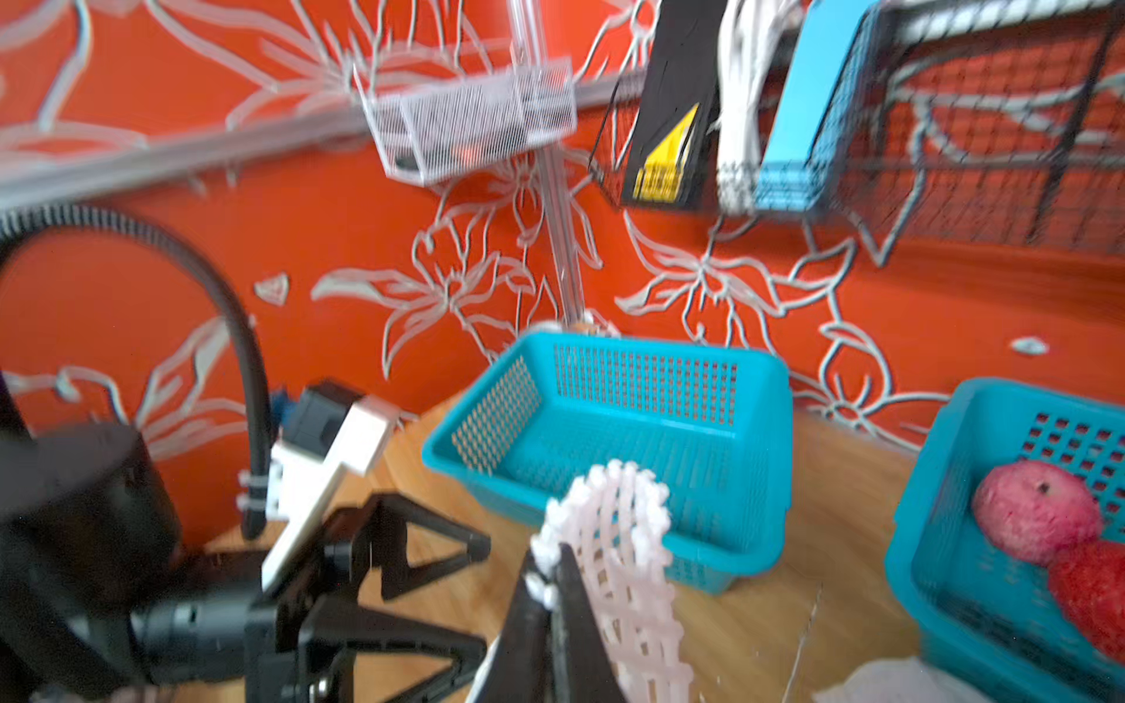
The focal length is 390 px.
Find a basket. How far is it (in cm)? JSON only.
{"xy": [576, 401], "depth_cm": 61.1}
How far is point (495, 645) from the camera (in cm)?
6.7
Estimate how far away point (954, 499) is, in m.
0.328
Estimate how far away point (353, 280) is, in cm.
59.6
